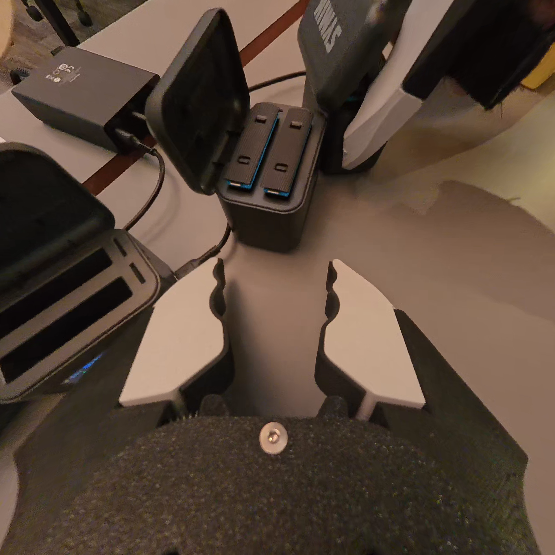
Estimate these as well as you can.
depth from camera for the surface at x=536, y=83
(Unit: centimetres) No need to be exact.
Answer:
about 20 cm
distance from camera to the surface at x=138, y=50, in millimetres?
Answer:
about 247 mm
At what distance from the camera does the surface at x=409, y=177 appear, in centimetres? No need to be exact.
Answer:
about 18 cm
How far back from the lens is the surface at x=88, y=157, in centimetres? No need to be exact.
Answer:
about 20 cm
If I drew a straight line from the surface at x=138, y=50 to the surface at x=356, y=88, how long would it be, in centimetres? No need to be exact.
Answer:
about 26 cm
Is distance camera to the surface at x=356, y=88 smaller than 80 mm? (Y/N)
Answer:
N
